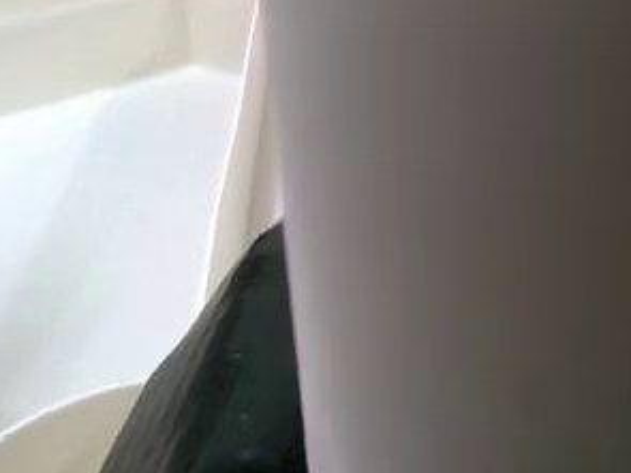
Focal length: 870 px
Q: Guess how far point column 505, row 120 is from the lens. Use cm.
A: Roughly 4.7 centimeters from the viewpoint.
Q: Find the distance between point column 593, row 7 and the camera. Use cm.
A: It's about 4.2 centimeters away.
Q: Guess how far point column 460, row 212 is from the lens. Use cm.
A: Estimated at 5.1 centimeters.
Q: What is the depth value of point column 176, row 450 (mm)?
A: I'd estimate 65 millimeters.
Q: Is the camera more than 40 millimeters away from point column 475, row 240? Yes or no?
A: Yes.
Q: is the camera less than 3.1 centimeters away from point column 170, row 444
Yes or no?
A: No.
